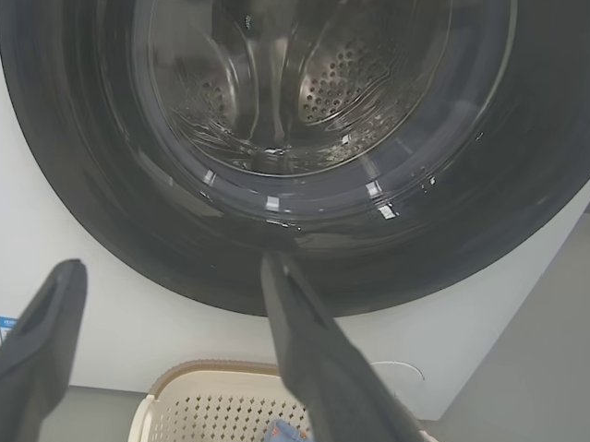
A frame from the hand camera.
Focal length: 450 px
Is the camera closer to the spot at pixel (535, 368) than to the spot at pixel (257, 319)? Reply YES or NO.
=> NO
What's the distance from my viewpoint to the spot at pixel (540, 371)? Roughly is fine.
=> About 0.84 m
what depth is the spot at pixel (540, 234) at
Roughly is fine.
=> About 0.51 m
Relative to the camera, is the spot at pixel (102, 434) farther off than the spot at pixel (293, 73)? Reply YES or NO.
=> YES
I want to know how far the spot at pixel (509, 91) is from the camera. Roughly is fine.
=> About 0.39 m
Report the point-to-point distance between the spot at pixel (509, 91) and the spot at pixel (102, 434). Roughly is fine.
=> About 0.55 m
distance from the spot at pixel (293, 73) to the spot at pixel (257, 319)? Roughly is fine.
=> About 0.27 m
